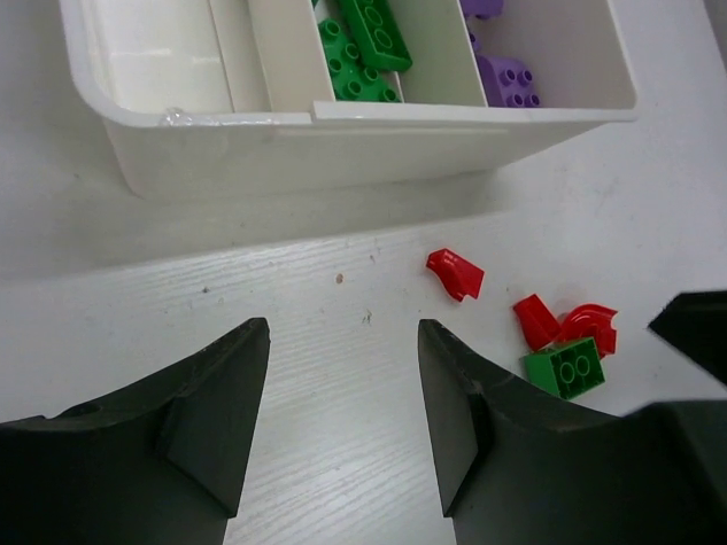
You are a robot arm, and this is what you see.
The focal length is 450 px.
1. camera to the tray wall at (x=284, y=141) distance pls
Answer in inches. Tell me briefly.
Somewhere near 6.4 inches.
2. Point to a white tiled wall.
This photo doesn't show any white tiled wall.
